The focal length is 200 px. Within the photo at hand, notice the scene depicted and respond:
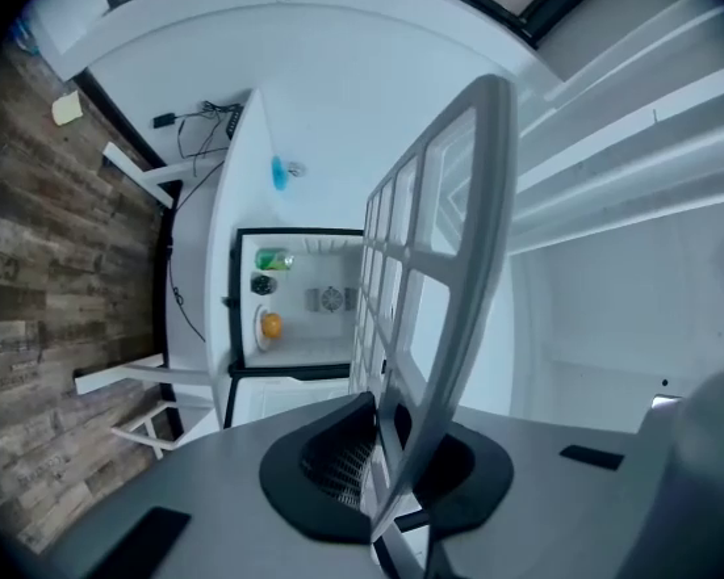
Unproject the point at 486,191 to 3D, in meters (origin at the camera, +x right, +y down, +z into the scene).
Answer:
(0.030, -0.024, 0.040)

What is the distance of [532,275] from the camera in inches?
58.90

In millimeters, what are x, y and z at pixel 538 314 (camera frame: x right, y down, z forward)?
(1684, 235, 1480)

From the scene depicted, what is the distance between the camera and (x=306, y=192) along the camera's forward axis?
1.085 metres

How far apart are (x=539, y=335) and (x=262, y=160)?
8.132 feet

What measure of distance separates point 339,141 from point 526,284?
6.058 feet

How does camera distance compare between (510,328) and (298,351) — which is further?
(510,328)

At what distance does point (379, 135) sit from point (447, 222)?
2.496 feet

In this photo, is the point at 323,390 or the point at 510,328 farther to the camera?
the point at 510,328

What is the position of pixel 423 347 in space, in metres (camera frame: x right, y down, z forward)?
(0.366, 0.347, 1.116)

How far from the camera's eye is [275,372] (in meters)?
0.488

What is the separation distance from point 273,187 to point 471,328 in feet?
3.751

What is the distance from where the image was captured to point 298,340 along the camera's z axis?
741mm

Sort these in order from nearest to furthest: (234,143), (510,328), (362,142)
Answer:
(234,143) → (362,142) → (510,328)

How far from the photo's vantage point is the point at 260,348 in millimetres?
598

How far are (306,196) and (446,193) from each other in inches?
38.30

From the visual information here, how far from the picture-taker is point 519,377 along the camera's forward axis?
1363 millimetres

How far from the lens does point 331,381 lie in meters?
0.475

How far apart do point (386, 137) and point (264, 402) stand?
3.803ft

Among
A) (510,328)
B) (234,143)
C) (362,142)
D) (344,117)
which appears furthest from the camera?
(510,328)

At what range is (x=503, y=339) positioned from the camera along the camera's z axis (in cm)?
132.9

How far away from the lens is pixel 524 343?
1.407 m
